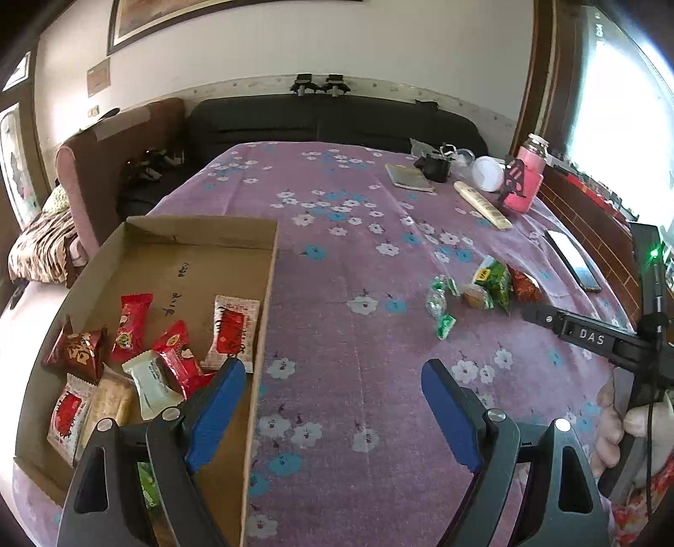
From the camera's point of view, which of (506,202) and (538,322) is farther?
(506,202)

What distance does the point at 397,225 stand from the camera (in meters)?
0.335

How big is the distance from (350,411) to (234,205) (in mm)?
312

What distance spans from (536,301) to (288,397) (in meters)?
0.296

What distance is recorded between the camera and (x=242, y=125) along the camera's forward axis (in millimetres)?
1189

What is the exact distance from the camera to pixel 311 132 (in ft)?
4.021

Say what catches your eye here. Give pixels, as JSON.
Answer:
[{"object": "cardboard box", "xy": [269, 269]}]

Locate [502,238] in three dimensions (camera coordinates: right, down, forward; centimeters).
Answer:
(27.8, -8.5, 35.3)

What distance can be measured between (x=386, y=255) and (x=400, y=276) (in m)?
0.036

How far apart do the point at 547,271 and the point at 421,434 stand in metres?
0.349

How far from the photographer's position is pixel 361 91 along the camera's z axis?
123.1 cm

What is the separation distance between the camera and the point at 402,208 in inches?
14.66

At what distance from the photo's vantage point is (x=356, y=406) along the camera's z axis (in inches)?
6.69

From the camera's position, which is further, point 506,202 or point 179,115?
point 179,115

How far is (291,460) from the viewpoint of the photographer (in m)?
0.138

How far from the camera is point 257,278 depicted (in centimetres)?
24.5

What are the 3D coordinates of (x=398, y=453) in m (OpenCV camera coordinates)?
(0.044, 0.110, 0.146)

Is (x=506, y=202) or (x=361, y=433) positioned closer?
(x=361, y=433)
